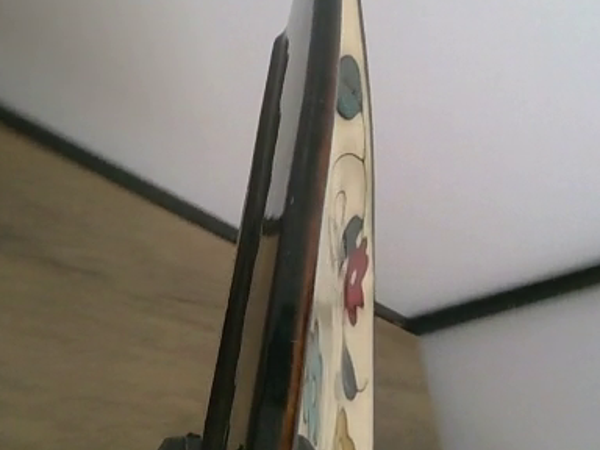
- Let me know the depth of the spot at pixel column 153, row 366. I need it in cm. Just the number.
= 46.2
- What is the distance between the camera and the spot at pixel column 241, row 174? I need it in cm. Just the number.
= 57.4
- For this image, determine the depth of the spot at pixel column 294, row 282. I need it in cm. Just the number.
= 8.1
- Along the camera's depth axis, how much farther is the spot at pixel column 513, row 47 than the spot at pixel column 7, row 252? I need it in cm. Just the number.
= 9.1
- Range to the spot at pixel column 3, row 383? I need it in cm. Just the number.
= 34.8
